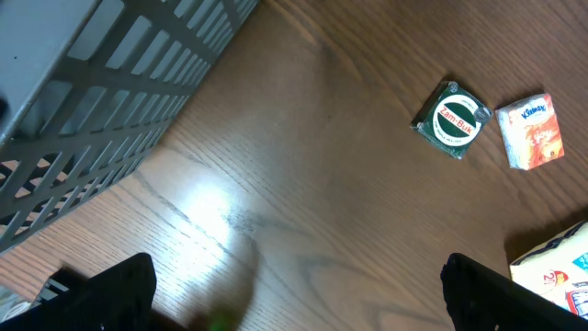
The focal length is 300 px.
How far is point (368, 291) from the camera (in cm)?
37.8
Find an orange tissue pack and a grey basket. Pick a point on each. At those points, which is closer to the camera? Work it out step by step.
Orange tissue pack: at (527, 119), depth ≈ 32.1 cm
Grey basket: at (103, 82), depth ≈ 13.7 cm
Comparison: 13.7 < 32.1
Answer: grey basket
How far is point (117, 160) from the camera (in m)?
0.242
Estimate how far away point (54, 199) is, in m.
0.179
